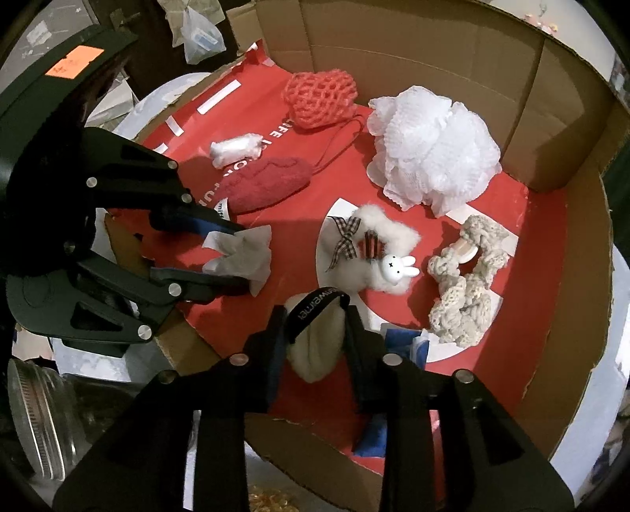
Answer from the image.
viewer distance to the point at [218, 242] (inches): 5.6
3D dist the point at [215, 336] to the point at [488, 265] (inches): 6.6
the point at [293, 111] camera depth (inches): 7.4
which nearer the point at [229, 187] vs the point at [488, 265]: point at [488, 265]
